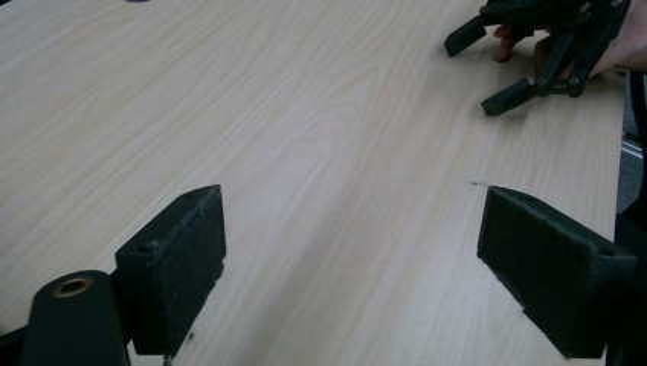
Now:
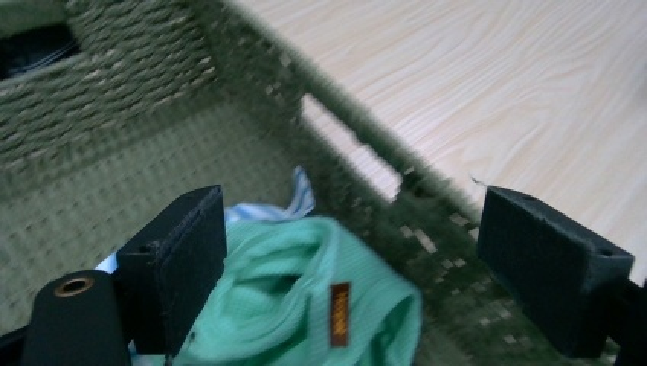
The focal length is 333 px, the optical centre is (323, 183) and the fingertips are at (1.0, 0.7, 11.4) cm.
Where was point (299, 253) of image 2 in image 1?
out of view
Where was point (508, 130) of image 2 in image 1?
[288, 176]
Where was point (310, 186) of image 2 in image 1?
out of view
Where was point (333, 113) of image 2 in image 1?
out of view
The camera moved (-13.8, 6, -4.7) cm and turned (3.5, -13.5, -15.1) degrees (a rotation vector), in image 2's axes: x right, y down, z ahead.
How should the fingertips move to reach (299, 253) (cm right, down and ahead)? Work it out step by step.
Match in image 1: out of view, so can't triangulate
Estimated depth ≈ 19.0 cm
Right of the camera = (x - centre x) * depth / focal length = (299 - 323) * 19.0 / 333 = -1.4 cm
Down from the camera = (y - centre y) * depth / focal length = (253 - 183) * 19.0 / 333 = 4.0 cm
Offset = (right, down, depth) - fingertips = (-1.4, 4.0, 19.0) - (1.0, 0.7, 11.4) = (-2.4, 3.3, 7.6) cm
Is that point where the fingertips would close? no
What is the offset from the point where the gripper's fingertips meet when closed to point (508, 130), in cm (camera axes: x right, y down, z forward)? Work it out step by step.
Match in image 1: (288, 176)
Lens distortion: small
With the camera's turn undone = (288, 176) rotated by (-3.5, 13.5, 15.1) degrees = (366, 198)
Parallax in x = 366 - 508 = -142 px
Pixels from centre = 366 - 323 = 43 px
Depth = (focal length * move right - pixels from centre * move ahead) / parallax = (333 * (-13.8) - 43 * (-4.7)) / (-142) = (-4595.4 - (-202.1)) / (-142) = -4393.3 / (-142) = 30.9 cm
Right of the camera ≈ 17.3 cm
Down from the camera ≈ -5.0 cm
Offset = (right, down, depth) - fingertips = (17.3, -5.0, 30.9) - (1.0, 0.7, 11.4) = (16.3, -5.7, 19.5) cm
Is that point where the fingertips would close? no
